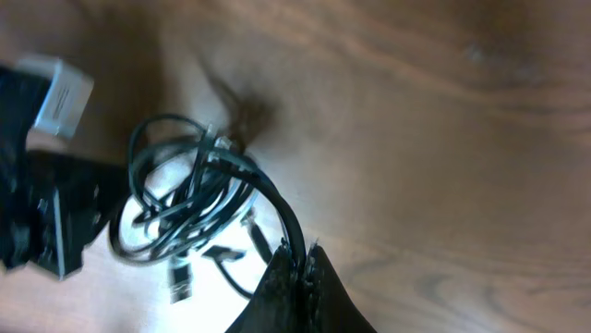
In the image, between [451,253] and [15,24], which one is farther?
[451,253]

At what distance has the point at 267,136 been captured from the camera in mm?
289

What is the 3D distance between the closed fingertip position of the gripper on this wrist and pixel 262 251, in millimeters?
233

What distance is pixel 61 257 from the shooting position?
18.5 cm

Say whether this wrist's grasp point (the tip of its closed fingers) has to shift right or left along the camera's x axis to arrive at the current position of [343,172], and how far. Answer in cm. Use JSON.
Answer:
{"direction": "right", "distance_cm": 5.2}

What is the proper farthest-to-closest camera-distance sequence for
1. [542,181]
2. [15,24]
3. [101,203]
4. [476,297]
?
[476,297]
[542,181]
[15,24]
[101,203]

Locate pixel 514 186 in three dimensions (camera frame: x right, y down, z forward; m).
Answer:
(0.238, 0.023, 0.318)

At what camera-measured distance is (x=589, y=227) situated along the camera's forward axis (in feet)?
1.106

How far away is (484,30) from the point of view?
0.276m

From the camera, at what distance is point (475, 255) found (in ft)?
1.106

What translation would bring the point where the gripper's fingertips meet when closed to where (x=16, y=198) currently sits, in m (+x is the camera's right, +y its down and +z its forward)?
(-0.167, -0.015, 0.085)

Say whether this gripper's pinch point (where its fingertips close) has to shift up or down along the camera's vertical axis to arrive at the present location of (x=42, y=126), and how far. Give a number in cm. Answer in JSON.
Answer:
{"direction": "up", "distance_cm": 5.9}

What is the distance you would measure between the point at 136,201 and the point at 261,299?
246 millimetres

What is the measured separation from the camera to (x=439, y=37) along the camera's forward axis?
0.903 feet

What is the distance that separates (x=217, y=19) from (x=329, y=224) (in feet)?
0.730

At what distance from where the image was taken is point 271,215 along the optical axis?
0.308 meters

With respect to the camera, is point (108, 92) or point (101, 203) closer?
point (101, 203)

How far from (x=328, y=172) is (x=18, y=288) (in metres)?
0.346

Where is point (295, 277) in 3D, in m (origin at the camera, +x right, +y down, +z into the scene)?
(0.001, 0.029, 0.078)

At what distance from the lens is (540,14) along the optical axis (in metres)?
0.276

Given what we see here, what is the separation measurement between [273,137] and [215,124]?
56 mm

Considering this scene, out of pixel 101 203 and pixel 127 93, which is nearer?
pixel 101 203

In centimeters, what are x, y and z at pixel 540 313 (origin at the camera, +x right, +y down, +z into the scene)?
(30.3, 18.1, 36.4)

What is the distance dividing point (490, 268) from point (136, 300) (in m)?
0.401

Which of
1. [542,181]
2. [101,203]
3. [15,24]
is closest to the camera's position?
[101,203]

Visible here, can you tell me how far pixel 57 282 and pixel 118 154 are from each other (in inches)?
6.28

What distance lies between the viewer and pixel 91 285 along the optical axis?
317mm
